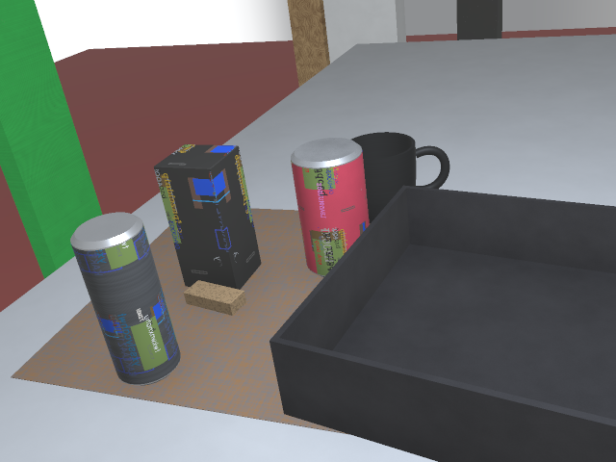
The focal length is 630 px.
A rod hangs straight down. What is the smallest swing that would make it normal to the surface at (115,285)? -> 90°
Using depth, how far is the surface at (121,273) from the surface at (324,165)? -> 19.8 cm
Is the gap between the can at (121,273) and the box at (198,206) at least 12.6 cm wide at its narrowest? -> no
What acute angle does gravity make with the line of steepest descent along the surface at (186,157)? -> 90°
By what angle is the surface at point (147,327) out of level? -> 90°
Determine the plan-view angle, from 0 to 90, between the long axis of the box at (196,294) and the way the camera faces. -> 56°
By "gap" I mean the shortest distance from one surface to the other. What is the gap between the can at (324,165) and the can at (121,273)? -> 15.2 cm
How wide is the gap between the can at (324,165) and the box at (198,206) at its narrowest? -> 4.8 cm
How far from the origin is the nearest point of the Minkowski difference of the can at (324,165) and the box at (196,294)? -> 7.1 cm
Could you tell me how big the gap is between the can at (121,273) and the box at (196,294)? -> 5.7 cm
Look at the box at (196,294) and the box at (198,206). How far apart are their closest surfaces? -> 0.5 cm
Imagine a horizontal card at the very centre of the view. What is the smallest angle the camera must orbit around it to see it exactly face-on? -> 62°
